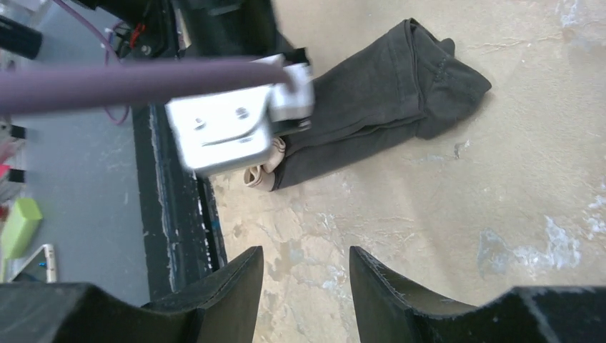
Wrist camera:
Q1. What is the distance between the camera and point (254,306)?
A1. 115 mm

Q2. distance from point (254,306) to point (182,249)?
A2. 296 mm

Q3. So how much further back is point (182,249) than point (381,188), then?
A3. 113 mm

Q4. camera to point (571,108) distance pls
A4. 203 mm

